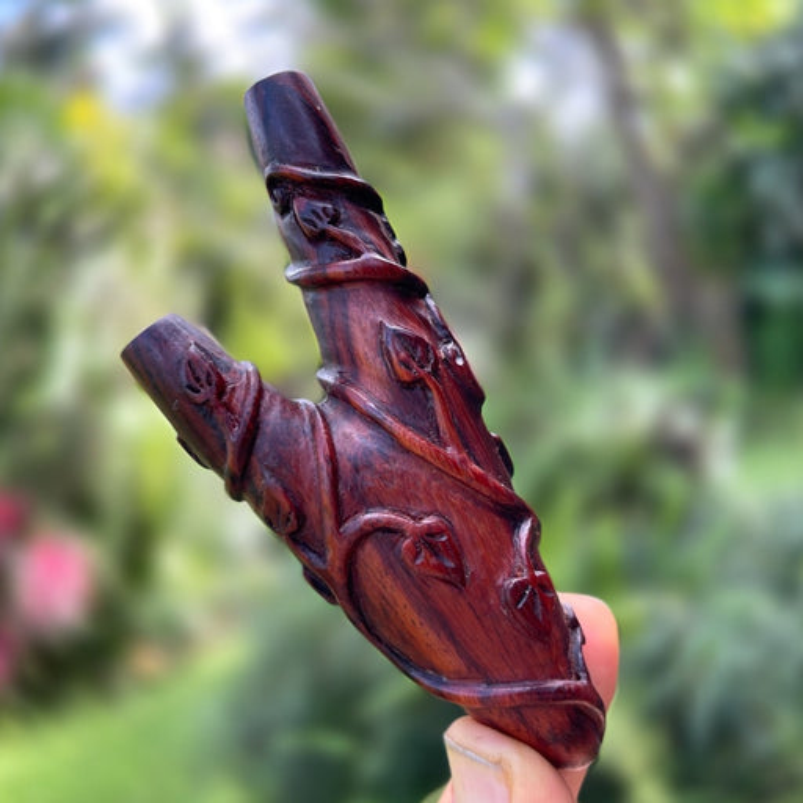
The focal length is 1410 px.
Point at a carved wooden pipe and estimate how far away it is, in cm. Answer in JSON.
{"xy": [381, 454], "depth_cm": 19.1}
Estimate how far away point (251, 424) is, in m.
0.191
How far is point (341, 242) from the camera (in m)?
0.195
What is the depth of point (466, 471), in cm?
19.2
